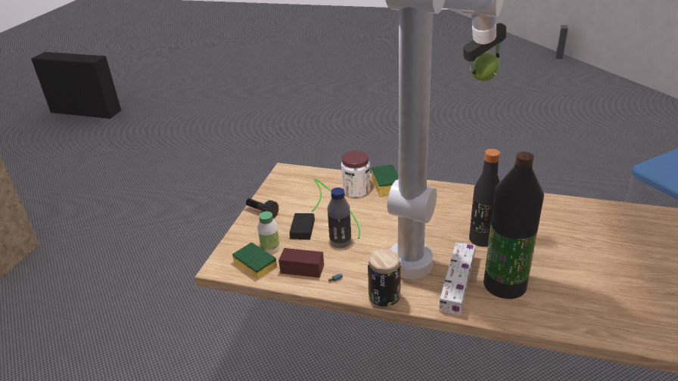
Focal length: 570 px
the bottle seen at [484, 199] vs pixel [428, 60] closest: Pixel [428, 60]
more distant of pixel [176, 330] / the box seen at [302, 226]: Pixel [176, 330]
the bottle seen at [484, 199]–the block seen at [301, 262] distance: 1.4 ft
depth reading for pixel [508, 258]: 3.6 ft
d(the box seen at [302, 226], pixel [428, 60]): 1.8 ft
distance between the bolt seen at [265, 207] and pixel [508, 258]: 1.9 ft
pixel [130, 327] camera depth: 7.2 ft
